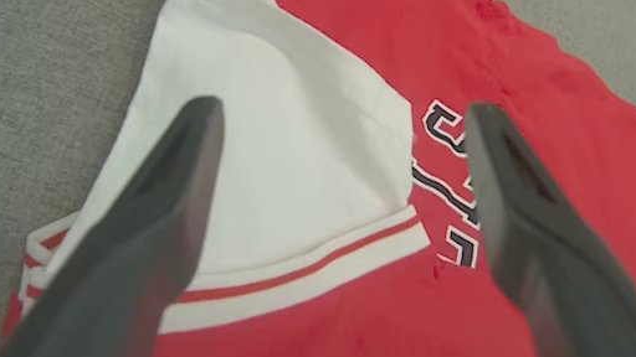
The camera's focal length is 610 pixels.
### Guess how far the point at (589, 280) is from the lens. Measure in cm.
I'd estimate 7.2 centimeters.

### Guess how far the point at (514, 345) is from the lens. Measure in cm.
I'd estimate 27.4 centimeters.

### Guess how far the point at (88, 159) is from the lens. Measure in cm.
I'd estimate 21.0 centimeters.

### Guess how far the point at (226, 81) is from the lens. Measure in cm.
I'd estimate 22.8 centimeters.

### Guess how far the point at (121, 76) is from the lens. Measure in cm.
I'd estimate 21.9 centimeters.

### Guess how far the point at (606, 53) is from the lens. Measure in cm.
I'd estimate 42.1 centimeters.

